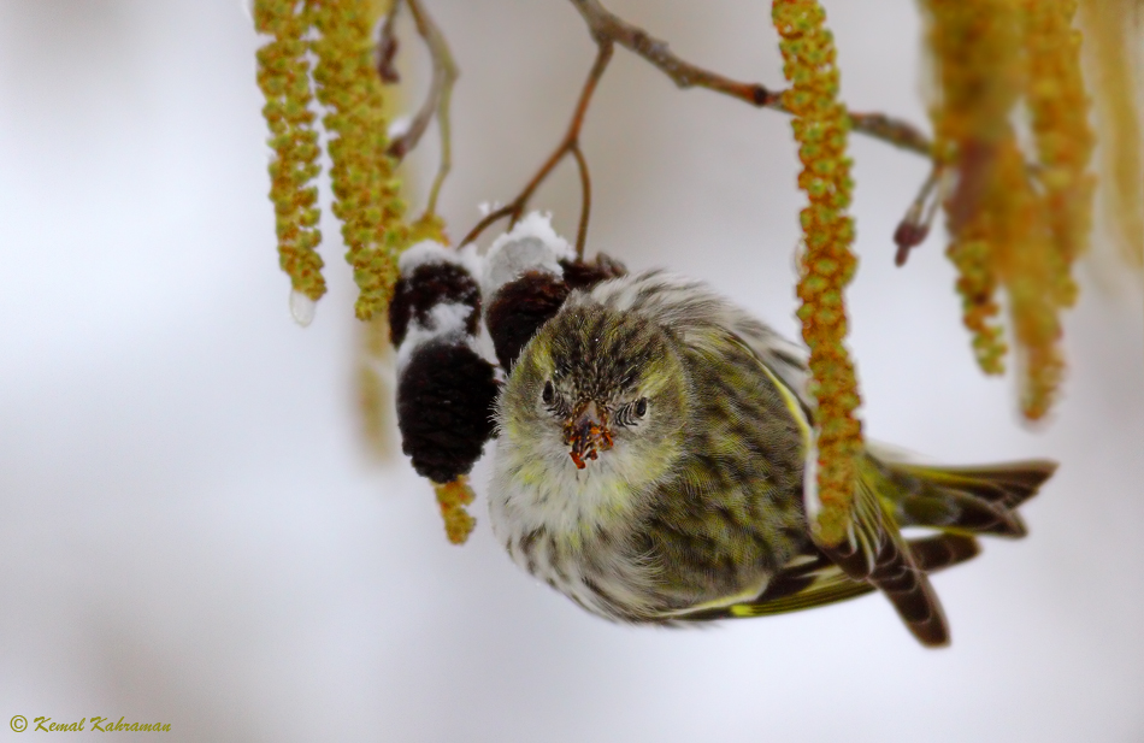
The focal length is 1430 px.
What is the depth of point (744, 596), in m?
0.20
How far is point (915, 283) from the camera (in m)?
0.26
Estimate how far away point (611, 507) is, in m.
0.20
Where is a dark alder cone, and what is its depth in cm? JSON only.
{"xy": [444, 408], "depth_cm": 16.4}
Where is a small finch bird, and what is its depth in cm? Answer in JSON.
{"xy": [711, 470], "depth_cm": 20.2}
